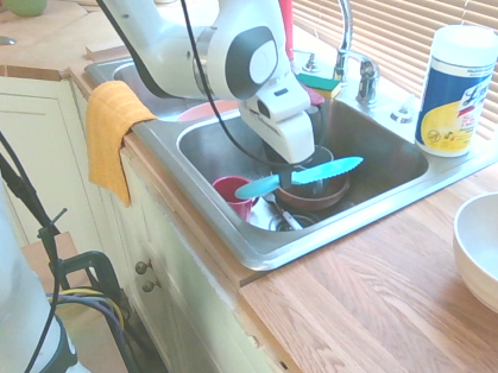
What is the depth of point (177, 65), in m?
0.594
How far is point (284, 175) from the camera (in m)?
0.805
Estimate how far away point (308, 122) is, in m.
0.678
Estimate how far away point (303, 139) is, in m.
0.683
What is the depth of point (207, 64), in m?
0.573
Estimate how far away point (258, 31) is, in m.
0.592
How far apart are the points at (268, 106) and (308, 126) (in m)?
0.066
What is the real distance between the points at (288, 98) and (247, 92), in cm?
9.4
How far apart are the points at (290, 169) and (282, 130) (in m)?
0.146
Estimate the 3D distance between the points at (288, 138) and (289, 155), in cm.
2.9
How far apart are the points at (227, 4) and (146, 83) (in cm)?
15.0
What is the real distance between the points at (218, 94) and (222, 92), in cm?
1.1
